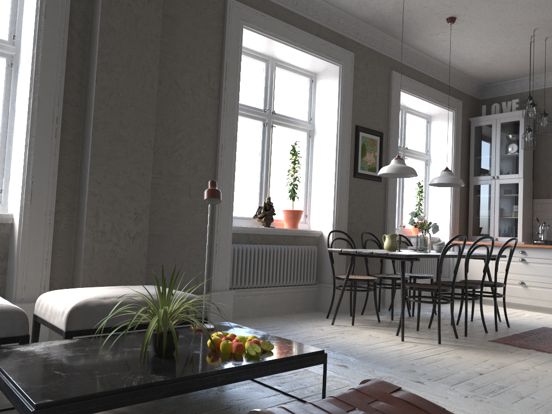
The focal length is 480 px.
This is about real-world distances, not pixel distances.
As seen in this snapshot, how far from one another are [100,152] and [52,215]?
546 mm

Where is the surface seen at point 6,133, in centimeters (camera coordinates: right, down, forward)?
(-214, -54, 351)

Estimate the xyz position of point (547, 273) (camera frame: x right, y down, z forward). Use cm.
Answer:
(314, 83, 598)

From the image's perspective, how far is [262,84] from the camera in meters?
5.20

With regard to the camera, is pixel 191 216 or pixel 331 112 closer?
pixel 191 216

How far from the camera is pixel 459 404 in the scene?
98.9 inches

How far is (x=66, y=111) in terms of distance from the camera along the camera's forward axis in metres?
3.42

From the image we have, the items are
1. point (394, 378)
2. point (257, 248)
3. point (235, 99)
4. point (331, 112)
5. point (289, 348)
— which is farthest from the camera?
point (331, 112)

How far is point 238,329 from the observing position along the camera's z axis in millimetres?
2744

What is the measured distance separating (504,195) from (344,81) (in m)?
3.14

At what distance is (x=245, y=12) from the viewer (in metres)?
4.48

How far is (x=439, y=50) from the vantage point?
20.2 feet

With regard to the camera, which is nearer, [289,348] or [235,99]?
[289,348]

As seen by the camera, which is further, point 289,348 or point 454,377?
point 454,377

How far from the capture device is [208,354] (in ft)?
7.05

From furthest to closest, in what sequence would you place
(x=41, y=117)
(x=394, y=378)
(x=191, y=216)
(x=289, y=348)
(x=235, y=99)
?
(x=235, y=99) > (x=191, y=216) > (x=41, y=117) > (x=394, y=378) > (x=289, y=348)

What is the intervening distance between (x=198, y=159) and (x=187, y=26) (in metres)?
1.15

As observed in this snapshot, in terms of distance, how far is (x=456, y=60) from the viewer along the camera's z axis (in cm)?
649

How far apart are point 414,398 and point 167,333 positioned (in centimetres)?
112

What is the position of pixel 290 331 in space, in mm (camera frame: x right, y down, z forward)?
(-55, 1089, 4165)

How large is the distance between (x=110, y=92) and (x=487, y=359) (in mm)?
3355

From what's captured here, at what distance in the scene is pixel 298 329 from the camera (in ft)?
14.1

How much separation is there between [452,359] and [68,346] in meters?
2.55
